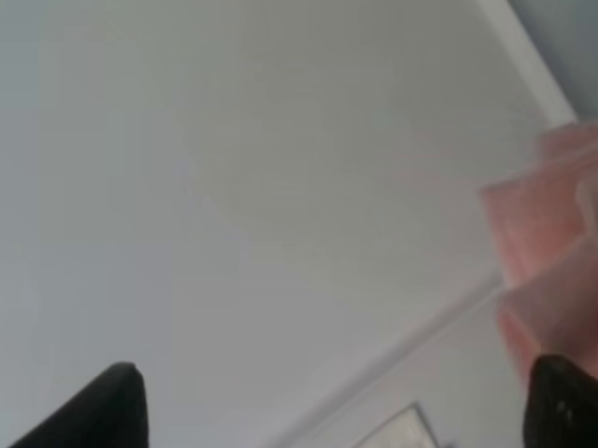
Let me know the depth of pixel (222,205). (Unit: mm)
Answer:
311mm.
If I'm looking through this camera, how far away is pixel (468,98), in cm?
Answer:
34.9cm.
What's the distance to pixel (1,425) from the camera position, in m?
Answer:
0.278m.
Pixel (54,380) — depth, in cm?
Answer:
28.5cm.
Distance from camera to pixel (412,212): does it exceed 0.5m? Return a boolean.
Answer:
False
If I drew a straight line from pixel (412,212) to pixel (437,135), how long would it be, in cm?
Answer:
4.5cm.
